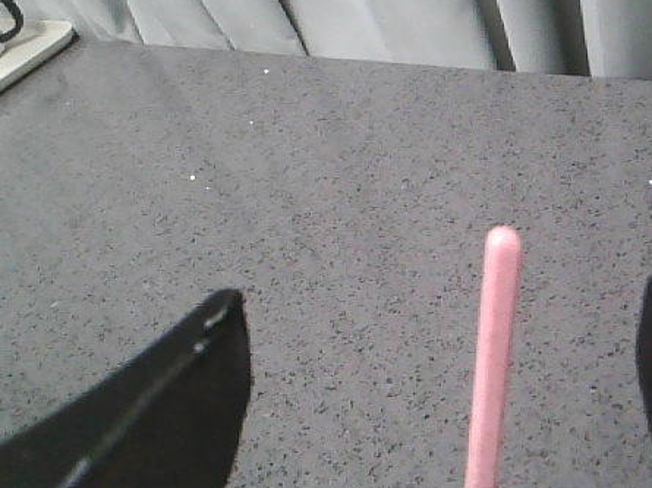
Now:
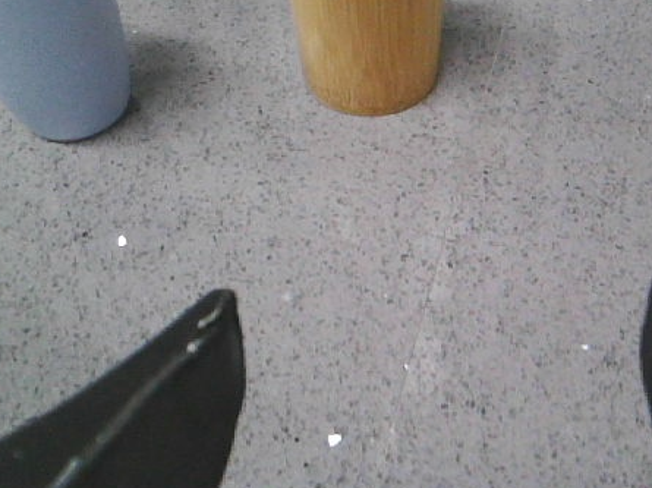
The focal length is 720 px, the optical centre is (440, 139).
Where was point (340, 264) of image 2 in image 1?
out of view
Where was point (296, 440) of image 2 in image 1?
out of view
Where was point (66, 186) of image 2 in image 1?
out of view
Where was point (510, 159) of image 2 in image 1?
out of view
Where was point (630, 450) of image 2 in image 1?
out of view
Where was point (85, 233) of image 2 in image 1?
out of view
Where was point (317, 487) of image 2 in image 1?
out of view
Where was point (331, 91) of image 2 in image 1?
out of view
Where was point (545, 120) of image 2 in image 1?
out of view
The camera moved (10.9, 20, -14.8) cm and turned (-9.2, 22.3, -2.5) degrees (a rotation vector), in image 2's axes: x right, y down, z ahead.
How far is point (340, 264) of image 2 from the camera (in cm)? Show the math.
Same point in image 1: out of view, so can't triangulate
Estimated depth ≈ 33.6 cm
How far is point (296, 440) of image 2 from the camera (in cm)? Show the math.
Same point in image 1: out of view, so can't triangulate
Estimated depth ≈ 28.2 cm
